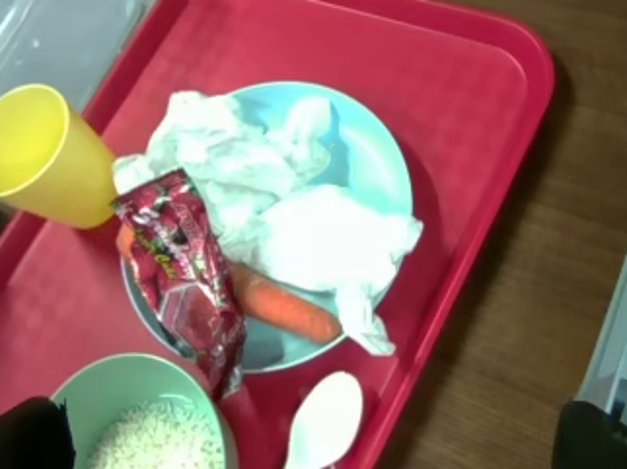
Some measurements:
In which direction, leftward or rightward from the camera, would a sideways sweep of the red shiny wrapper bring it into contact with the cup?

leftward

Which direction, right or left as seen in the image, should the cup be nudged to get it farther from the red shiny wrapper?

left

